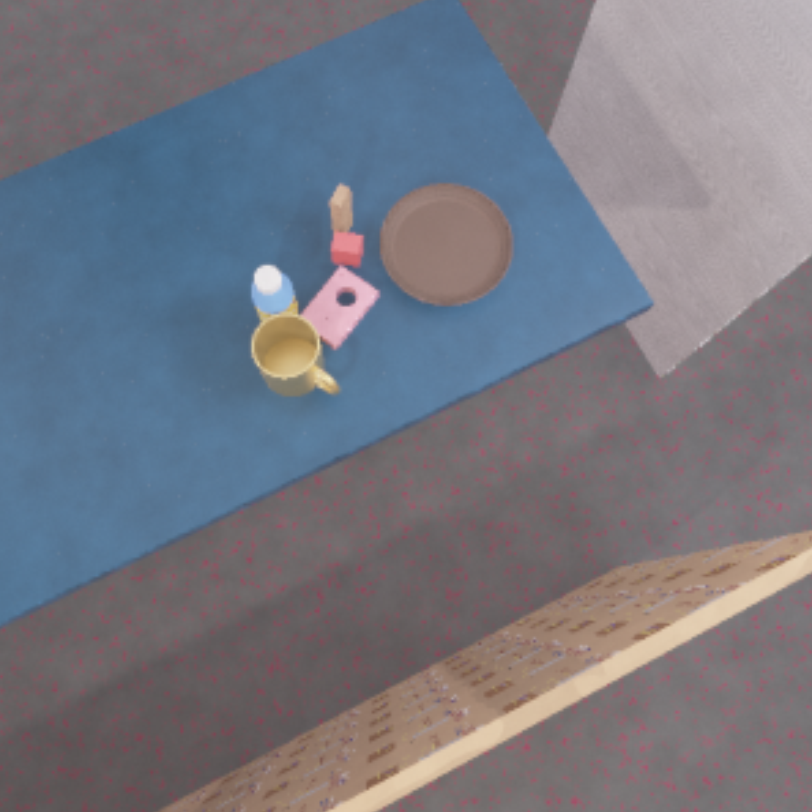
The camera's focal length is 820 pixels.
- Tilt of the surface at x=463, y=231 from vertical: 90 deg
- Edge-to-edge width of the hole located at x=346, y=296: 3 cm
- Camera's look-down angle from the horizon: 76 deg
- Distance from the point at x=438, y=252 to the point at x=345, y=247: 13 cm
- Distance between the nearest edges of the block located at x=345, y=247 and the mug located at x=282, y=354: 11 cm
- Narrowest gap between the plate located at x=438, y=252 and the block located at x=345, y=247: 2 cm
